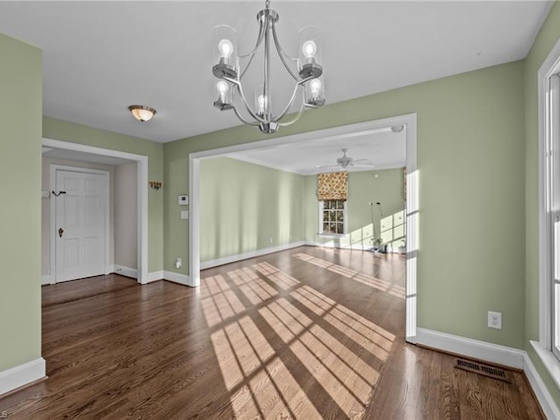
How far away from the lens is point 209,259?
5.92 m

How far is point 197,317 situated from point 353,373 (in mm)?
1906

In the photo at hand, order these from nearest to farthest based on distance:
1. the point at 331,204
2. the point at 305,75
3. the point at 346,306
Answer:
the point at 305,75 < the point at 346,306 < the point at 331,204

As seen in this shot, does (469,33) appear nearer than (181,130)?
Yes

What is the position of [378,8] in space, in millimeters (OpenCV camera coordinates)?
(595, -1223, 1651)

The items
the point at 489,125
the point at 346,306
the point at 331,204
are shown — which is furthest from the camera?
the point at 331,204

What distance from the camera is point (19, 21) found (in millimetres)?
1810

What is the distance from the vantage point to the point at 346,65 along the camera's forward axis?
2.31 m

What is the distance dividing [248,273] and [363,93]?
3875mm

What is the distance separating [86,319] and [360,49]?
3.99 m

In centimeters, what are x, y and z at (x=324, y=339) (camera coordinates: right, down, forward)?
(44, 127, 267)

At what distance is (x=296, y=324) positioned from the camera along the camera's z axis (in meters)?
3.02

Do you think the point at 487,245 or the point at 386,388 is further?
the point at 487,245

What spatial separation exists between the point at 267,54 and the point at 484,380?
2773 mm

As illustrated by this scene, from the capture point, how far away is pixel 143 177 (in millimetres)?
4731

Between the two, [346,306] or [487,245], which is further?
[346,306]

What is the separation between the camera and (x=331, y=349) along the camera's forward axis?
8.15 ft

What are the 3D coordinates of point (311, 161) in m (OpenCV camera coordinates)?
(0.80, -1.26, 7.05)

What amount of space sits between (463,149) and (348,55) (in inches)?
51.1

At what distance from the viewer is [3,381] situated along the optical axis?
189cm

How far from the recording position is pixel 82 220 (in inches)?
208

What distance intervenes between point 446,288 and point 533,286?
0.61 m

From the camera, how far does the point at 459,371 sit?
2155 mm
